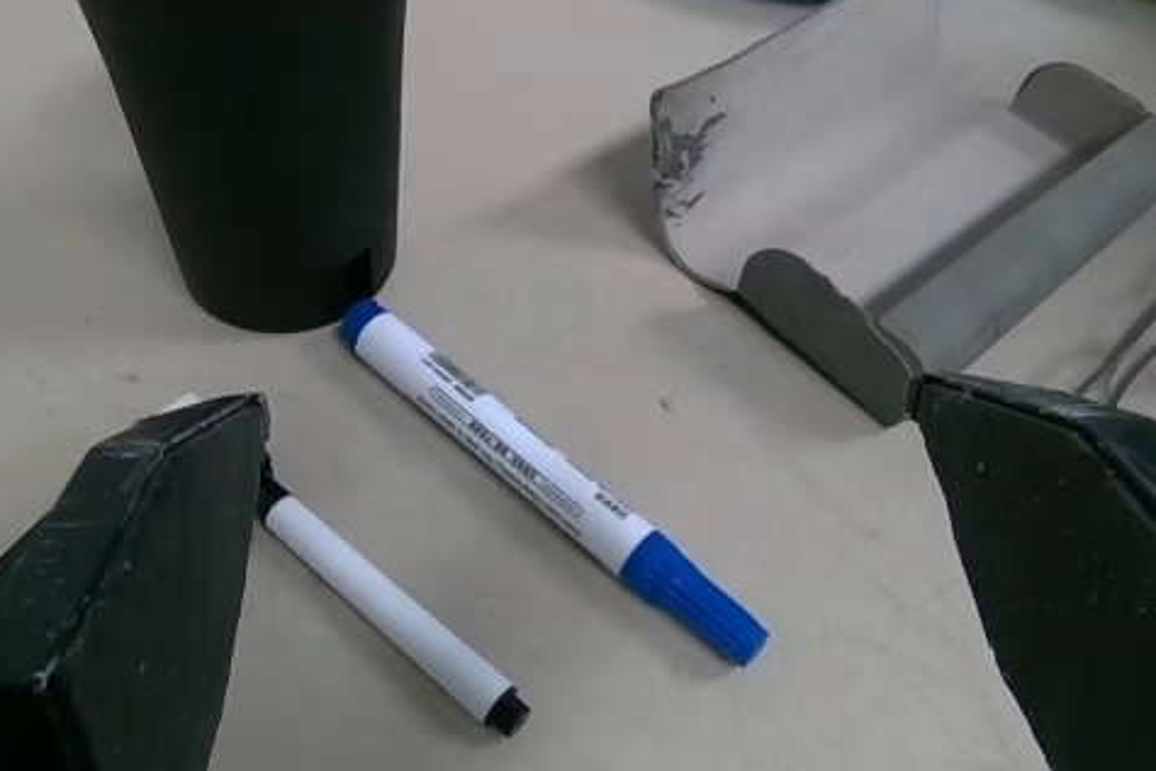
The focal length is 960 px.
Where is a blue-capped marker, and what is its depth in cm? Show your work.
Location: (616, 536)
Edges: (351, 309), (754, 653)
Apparent span = sqrt((754 - 351)^2 + (653 - 309)^2) = 530 px
True span ≈ 12.0 cm
Distance from the camera = focal length * true span / apparent span = 960 * 12.0 / 530 = 21.7 cm
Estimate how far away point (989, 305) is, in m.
0.241
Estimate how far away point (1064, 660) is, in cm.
7.8
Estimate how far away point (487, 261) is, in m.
0.266
